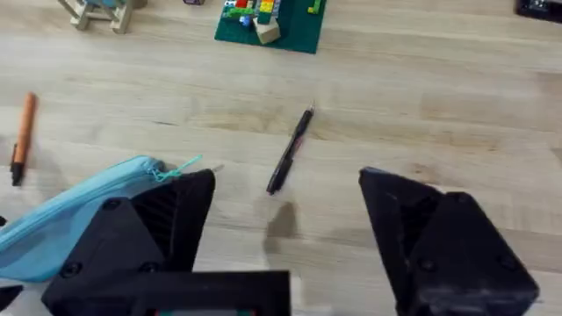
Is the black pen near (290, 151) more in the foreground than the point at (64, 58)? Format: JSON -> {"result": true}
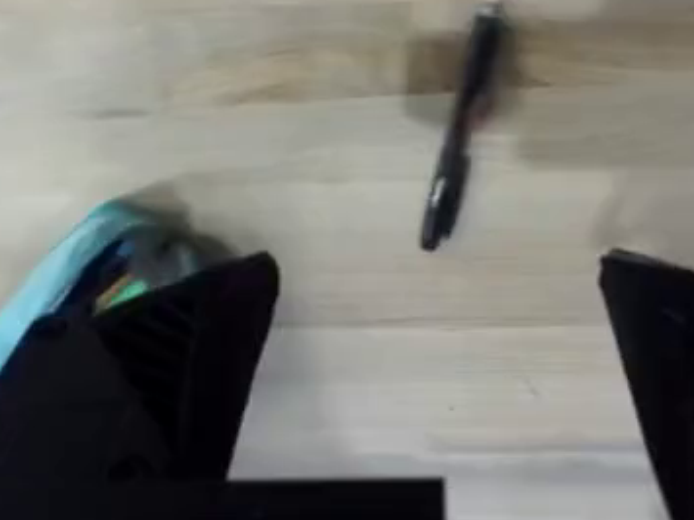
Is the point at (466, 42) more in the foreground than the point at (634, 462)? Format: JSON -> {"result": true}
